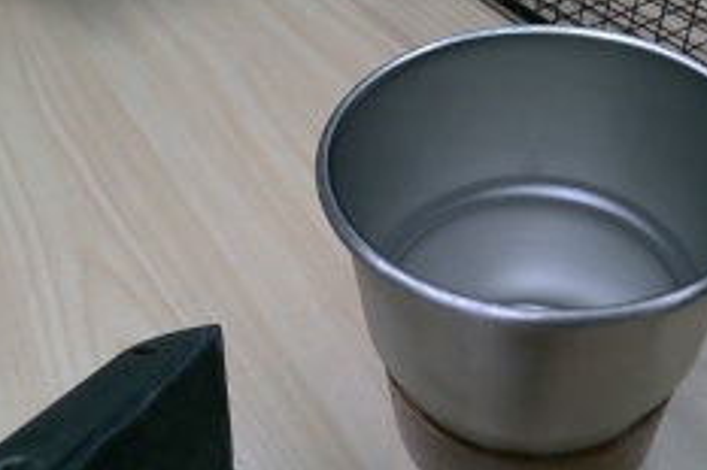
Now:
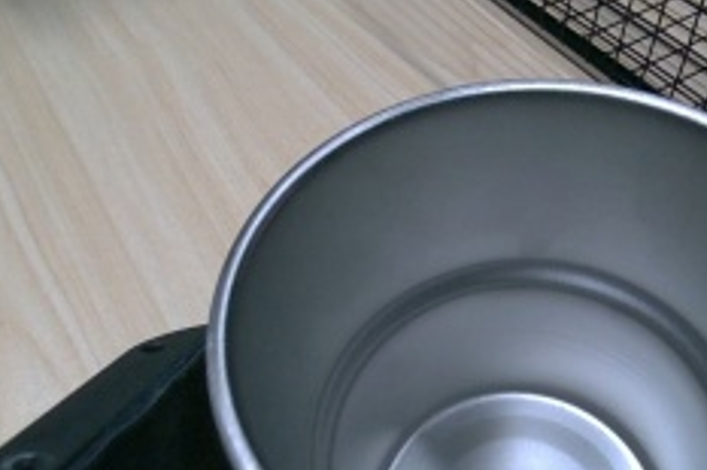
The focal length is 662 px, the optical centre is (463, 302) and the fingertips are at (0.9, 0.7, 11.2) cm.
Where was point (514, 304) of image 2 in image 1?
[517, 217]
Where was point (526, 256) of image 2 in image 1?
[528, 173]
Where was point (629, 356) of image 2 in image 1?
[602, 252]
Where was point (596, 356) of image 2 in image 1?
[577, 259]
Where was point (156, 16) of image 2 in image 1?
[199, 22]
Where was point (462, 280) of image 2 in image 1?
[480, 194]
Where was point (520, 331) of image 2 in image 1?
[521, 241]
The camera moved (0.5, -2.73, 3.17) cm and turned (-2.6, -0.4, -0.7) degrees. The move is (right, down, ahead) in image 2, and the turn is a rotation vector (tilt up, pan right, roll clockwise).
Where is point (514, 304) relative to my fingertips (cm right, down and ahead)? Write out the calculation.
Match in image 1: (517, 217)
Lens distortion: small
Without the rotation = (517, 217) rotated by (2.6, 0.4, 0.7) degrees = (523, 187)
Disparity in y = 187 - 304 = -117 px
Pixels from centre = 187 - 302 = -115 px
Depth = (focal length * move down - pixels from centre * move ahead) / disparity = (662 * (-2.73) - (-115) * 3.17) / (-117) = (-1807.26 - (-364.55)) / (-117) = -1442.71 / (-117) = 12.3 cm
Right of the camera = (x - centre x) * depth / focal length = (514 - 463) * 12.3 / 662 = 0.9 cm
Down from the camera = (y - centre y) * depth / focal length = (304 - 302) * 12.3 / 662 = 0.0 cm
From the fingertips = (right, down, depth) - fingertips = (0.9, 0.0, 12.3) - (0.9, 0.7, 11.2) = (0.0, -0.7, 1.1) cm
Is that point where the fingertips would close? maybe
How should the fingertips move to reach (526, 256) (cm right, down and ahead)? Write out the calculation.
Match in image 1: (528, 173)
Lens distortion: small
Without the rotation = (528, 173) rotated by (2.6, 0.4, 0.7) degrees = (535, 142)
Disparity in y = 142 - 256 = -114 px
Pixels from centre = 142 - 302 = -160 px
Depth = (focal length * move down - pixels from centre * move ahead) / disparity = (662 * (-2.73) - (-160) * 3.17) / (-114) = (-1807.26 - (-507.2)) / (-114) = -1300.06 / (-114) = 11.4 cm
Right of the camera = (x - centre x) * depth / focal length = (526 - 463) * 11.4 / 662 = 1.1 cm
Down from the camera = (y - centre y) * depth / focal length = (256 - 302) * 11.4 / 662 = -0.8 cm
From the fingertips = (right, down, depth) - fingertips = (1.1, -0.8, 11.4) - (0.9, 0.7, 11.2) = (0.2, -1.5, 0.2) cm
Is that point where the fingertips would close? maybe
